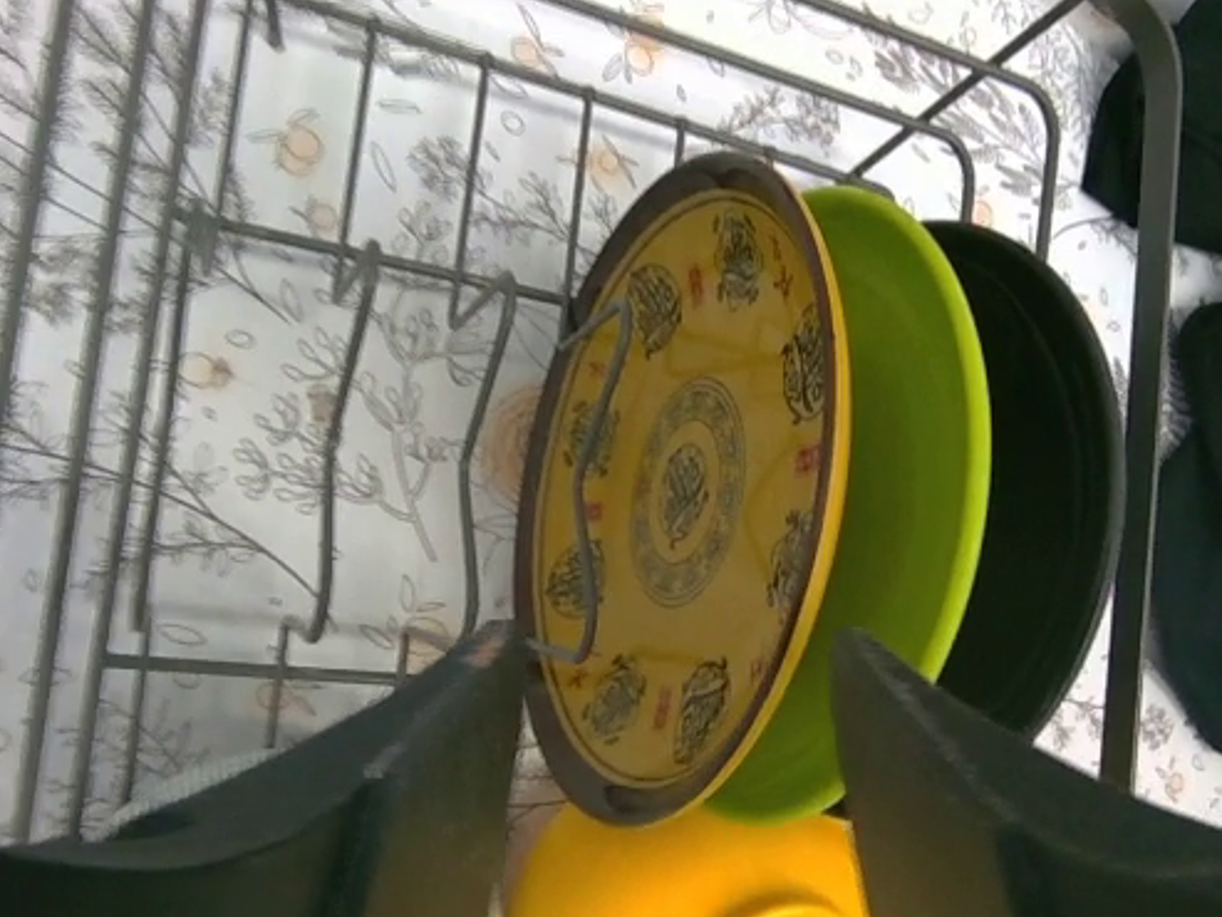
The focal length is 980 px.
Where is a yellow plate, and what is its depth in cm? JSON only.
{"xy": [717, 472], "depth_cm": 20.5}
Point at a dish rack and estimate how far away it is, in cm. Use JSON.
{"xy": [254, 11], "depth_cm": 26.3}
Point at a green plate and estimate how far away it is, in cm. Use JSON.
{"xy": [920, 395], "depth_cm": 18.8}
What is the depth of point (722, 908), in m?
0.23
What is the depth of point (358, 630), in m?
0.27
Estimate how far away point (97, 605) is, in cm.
24.7
